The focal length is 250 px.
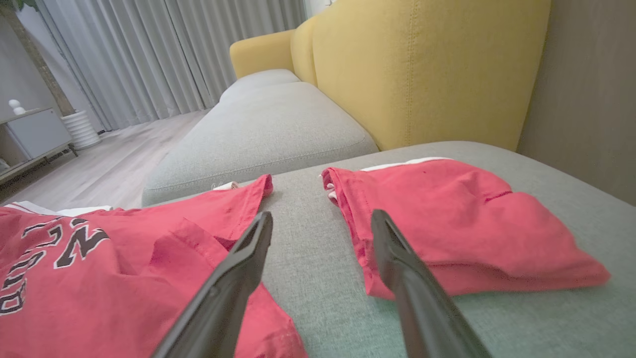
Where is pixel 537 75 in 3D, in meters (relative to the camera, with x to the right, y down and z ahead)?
(0.442, -0.249, 0.474)

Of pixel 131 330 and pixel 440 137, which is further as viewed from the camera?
pixel 440 137

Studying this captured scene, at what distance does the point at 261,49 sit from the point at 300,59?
91.4 cm

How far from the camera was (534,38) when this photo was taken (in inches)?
16.72

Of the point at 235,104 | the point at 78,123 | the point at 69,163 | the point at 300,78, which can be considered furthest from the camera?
the point at 78,123

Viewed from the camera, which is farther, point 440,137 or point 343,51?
point 343,51

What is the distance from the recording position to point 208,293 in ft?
0.22

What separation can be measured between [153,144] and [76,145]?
3.703 ft

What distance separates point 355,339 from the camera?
5.82 inches

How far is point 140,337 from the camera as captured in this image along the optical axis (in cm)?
13.6

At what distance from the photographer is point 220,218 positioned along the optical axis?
0.25 m

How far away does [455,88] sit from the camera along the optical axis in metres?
0.45

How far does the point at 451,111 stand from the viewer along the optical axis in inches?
18.77

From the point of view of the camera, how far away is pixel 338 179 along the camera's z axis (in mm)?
206

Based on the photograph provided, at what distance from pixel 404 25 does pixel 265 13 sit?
3213mm

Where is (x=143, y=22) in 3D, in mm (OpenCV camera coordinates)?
(-2002, -2035, 2704)

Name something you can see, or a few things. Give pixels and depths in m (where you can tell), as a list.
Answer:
- jersey [124, 268]
- yellow backrest [423, 70]: 0.441 m

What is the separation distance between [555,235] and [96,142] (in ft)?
12.05
